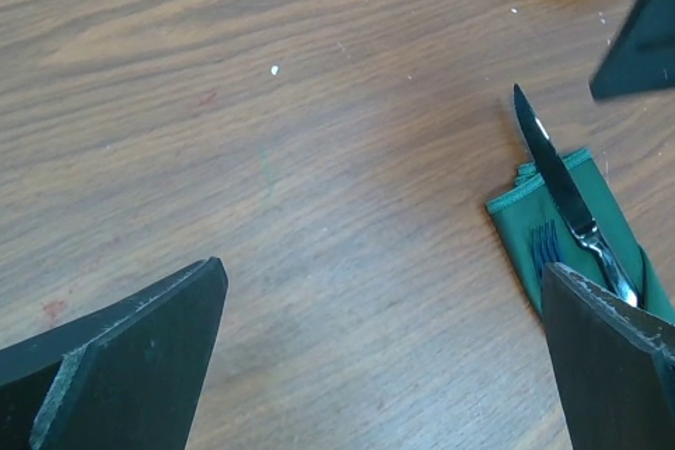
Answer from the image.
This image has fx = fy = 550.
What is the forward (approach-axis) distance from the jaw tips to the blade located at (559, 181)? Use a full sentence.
Ignoring sideways offset, the blade located at (559, 181) is ahead of the fingertips along the approach axis by 16.0 cm.

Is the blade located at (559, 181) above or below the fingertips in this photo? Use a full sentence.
In the photo, the blade located at (559, 181) is above the fingertips.

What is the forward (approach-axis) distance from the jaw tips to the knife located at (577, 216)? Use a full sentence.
Ignoring sideways offset, the knife located at (577, 216) is ahead of the fingertips along the approach axis by 14.1 cm.

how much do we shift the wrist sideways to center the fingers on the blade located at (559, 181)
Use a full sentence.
Lining my fingers up with the blade located at (559, 181) takes a sideways move of 10.7 cm to the right.

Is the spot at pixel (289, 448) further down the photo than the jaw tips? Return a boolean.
True.

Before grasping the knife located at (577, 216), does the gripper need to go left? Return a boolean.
False

